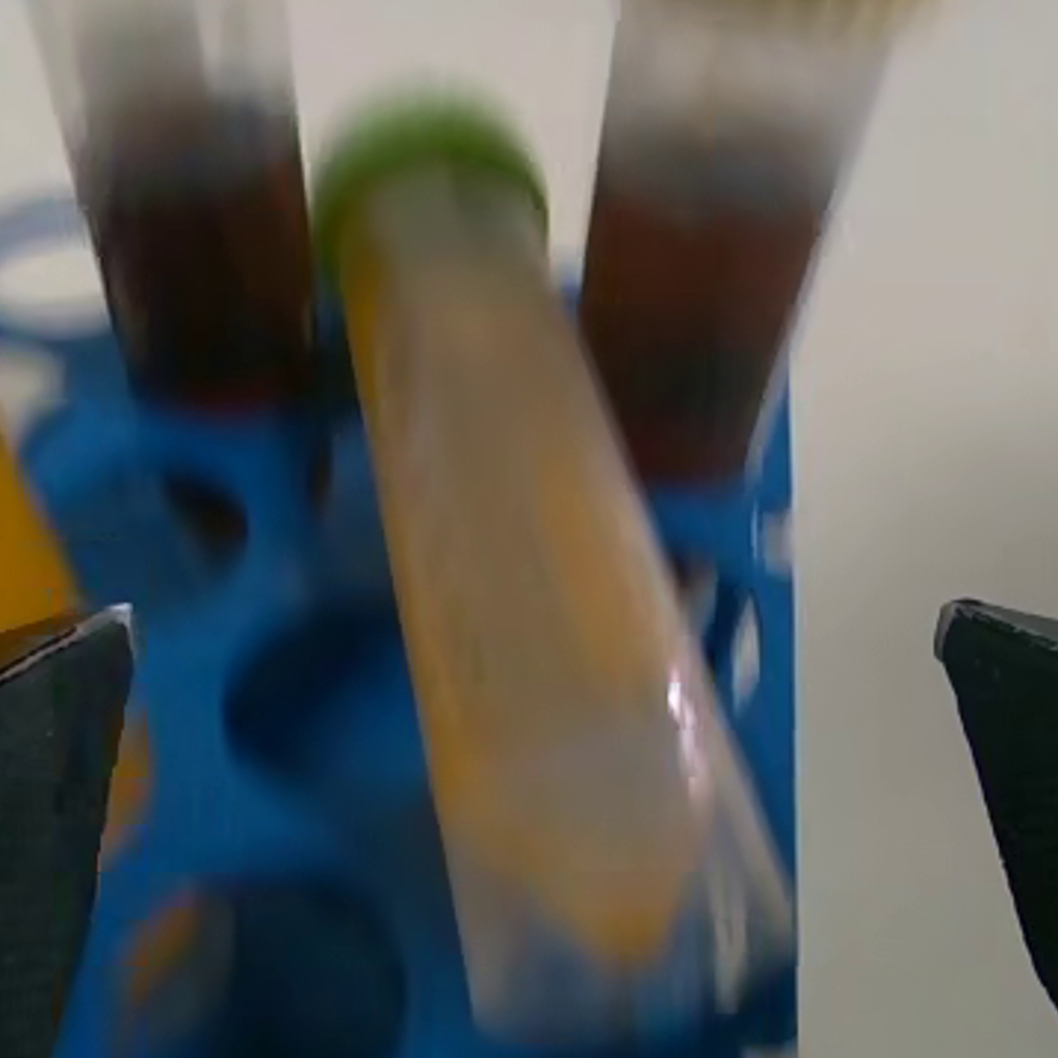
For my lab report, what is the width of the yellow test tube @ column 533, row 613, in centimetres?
3cm
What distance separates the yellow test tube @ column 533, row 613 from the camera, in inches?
4in
